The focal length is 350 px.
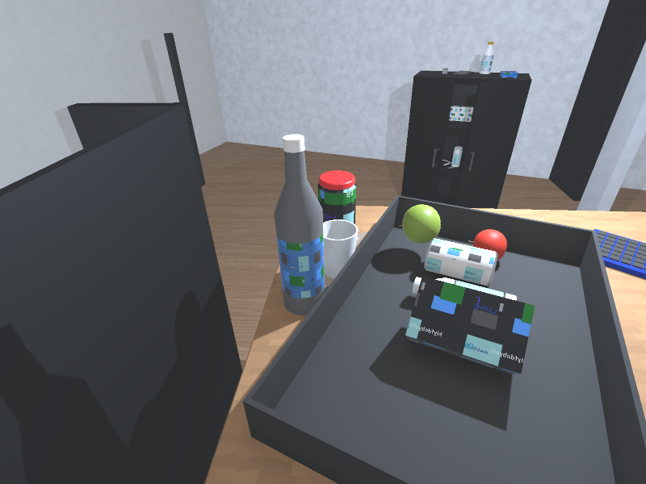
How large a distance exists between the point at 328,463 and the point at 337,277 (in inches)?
10.80

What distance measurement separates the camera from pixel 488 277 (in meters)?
0.64

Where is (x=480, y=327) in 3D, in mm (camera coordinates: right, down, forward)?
(215, 116, 484)

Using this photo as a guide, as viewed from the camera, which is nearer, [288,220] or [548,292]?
[288,220]

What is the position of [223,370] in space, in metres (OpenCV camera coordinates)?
(-0.344, 0.444, 1.222)

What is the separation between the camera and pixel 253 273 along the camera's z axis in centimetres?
198.2

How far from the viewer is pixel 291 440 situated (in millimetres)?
397

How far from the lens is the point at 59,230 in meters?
0.53

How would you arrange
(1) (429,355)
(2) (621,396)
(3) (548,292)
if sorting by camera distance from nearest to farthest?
(2) (621,396) < (1) (429,355) < (3) (548,292)

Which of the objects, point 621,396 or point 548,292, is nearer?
point 621,396

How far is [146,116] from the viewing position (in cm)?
221.1

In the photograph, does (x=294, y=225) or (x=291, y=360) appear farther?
(x=294, y=225)

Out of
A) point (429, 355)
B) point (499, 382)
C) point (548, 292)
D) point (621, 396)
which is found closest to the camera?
point (621, 396)

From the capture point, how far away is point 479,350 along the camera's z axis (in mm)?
475

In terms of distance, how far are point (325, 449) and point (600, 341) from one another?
17.35 inches

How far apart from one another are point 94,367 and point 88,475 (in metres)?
0.18

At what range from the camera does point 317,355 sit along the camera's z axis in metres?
0.55

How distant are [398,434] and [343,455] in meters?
0.11

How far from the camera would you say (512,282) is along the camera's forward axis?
0.68m

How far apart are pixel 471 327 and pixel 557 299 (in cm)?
26.5

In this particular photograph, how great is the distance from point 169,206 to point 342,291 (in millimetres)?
484

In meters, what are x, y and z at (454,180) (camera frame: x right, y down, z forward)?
(0.982, -0.462, 2.655)

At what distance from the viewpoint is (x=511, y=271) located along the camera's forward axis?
710mm
